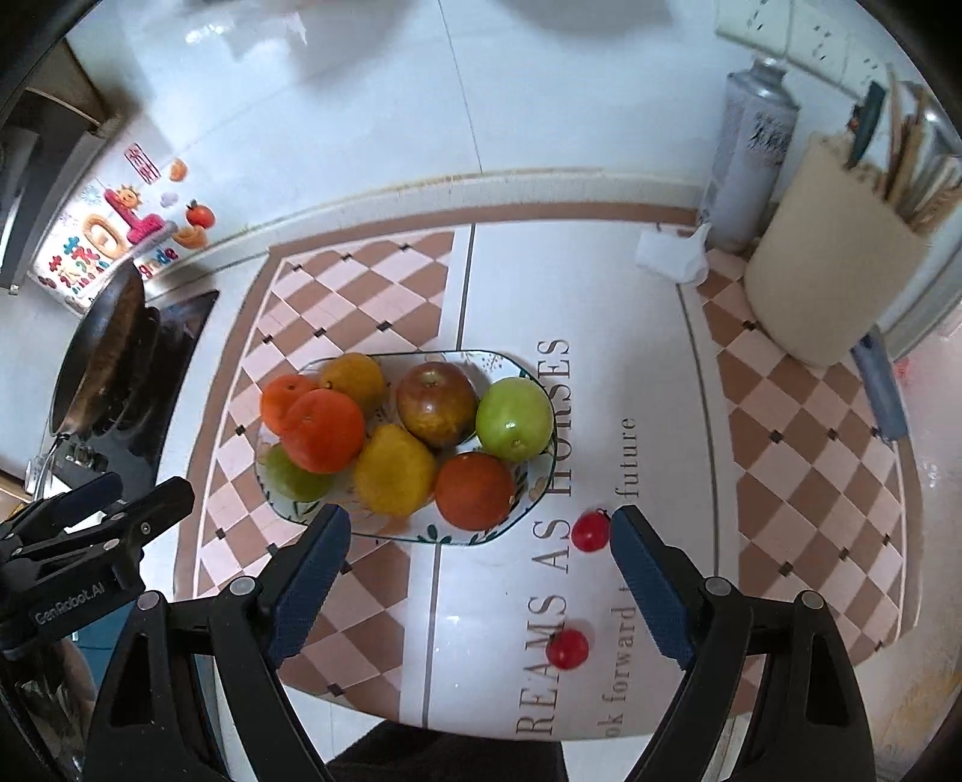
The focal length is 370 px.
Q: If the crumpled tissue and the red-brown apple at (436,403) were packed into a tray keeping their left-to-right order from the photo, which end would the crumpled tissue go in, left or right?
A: right
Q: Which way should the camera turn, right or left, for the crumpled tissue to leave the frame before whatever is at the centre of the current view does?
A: left
